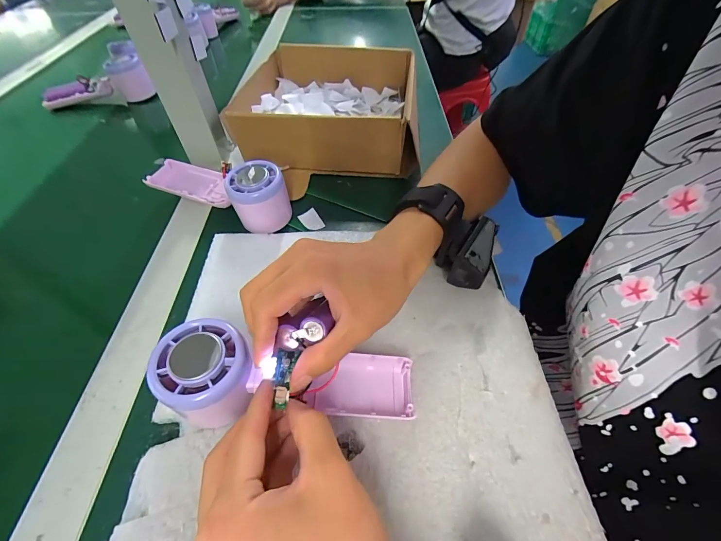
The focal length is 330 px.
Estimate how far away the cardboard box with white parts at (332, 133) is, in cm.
44.6
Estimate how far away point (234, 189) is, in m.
0.324
